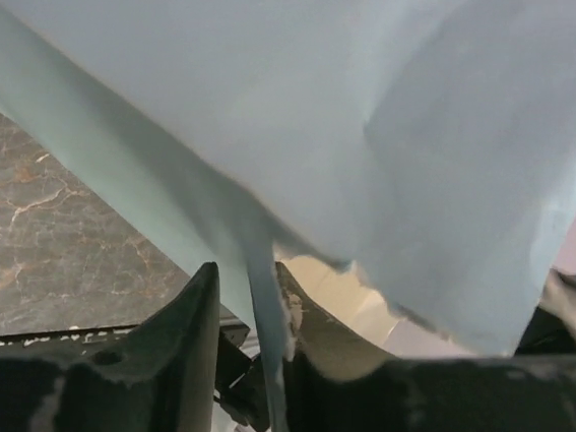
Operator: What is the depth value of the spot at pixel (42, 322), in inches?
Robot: ~14.2 in
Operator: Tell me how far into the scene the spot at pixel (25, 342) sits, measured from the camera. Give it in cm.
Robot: ~35.6 cm
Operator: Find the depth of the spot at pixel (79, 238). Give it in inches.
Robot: ~13.9 in
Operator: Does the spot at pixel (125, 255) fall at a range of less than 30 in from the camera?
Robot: yes
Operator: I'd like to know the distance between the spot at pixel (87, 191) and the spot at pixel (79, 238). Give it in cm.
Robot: ~4.3 cm
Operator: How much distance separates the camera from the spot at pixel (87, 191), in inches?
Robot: ~13.3 in
